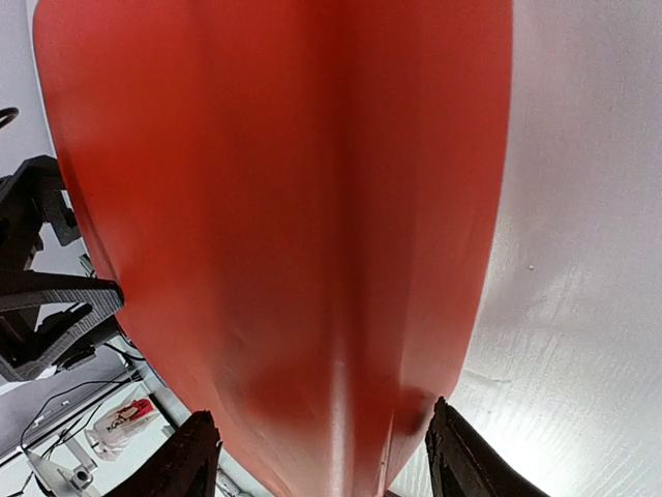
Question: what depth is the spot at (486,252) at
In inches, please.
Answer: 3.6in

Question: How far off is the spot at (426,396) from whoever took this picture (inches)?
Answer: 3.8in

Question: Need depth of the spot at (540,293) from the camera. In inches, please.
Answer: 3.4in

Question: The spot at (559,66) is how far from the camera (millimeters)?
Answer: 60mm

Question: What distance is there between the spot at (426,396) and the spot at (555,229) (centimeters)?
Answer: 6.0cm

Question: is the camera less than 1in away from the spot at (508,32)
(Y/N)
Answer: N

